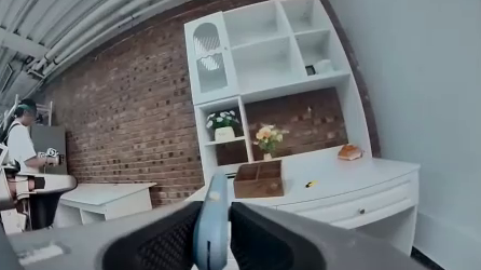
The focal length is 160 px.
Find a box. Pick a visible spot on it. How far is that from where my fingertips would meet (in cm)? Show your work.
Where the fingertips would meet: at (208, 196), depth ≈ 10.7 cm
Box: at (259, 179), depth ≈ 59.2 cm
Ahead = object depth − fingertip depth = 59.2 − 10.7 = 48.5 cm
Right of the fingertips ≈ 16.4 cm
Down from the fingertips ≈ 17.5 cm
Total distance = √(ahead² + right² + down²) = √(48.5² + 16.4² + 17.5²) = 54.1 cm
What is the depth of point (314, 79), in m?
0.858
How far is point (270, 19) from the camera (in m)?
1.147
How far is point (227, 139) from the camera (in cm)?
95.0
